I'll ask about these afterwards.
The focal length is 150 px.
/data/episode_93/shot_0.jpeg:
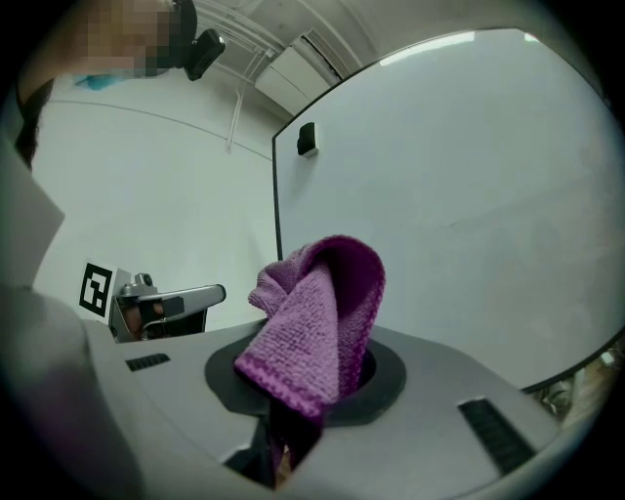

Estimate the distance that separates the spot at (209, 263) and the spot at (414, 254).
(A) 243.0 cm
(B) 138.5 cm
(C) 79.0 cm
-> C
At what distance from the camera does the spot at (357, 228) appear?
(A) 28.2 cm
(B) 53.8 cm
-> A
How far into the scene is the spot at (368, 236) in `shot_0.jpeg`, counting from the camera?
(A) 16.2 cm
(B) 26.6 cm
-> B
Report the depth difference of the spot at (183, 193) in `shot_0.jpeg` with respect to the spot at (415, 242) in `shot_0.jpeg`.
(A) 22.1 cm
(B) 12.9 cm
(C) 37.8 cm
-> C
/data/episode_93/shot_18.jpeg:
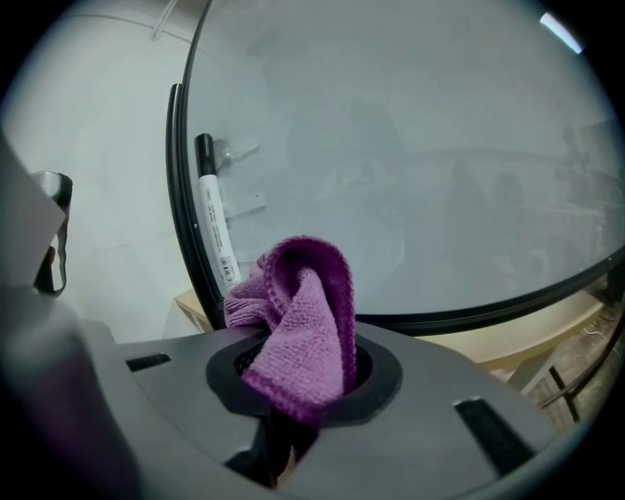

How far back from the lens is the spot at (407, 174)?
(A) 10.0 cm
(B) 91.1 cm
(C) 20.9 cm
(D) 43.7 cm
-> C
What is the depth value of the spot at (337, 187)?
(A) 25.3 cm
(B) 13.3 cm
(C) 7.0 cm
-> A
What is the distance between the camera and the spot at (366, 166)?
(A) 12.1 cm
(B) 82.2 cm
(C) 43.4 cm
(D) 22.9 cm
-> D
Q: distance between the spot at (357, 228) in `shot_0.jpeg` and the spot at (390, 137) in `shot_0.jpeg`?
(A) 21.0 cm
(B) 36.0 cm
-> A
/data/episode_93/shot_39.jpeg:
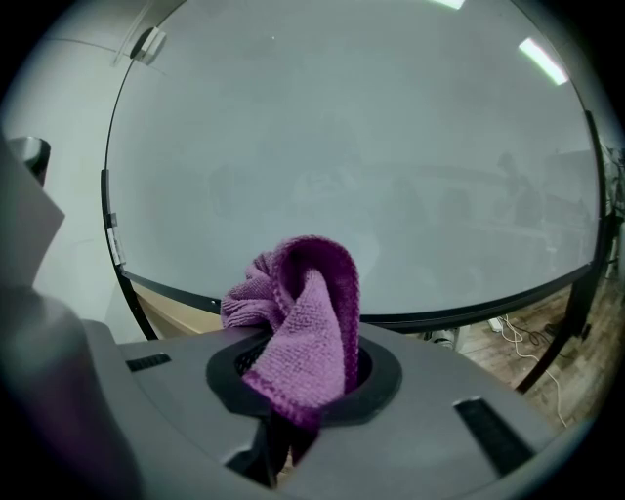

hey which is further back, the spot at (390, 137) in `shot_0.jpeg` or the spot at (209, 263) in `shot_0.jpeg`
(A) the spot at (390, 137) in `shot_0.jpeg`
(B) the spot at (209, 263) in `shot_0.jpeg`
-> B
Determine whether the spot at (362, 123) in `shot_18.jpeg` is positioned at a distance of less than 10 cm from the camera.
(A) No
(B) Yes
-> A
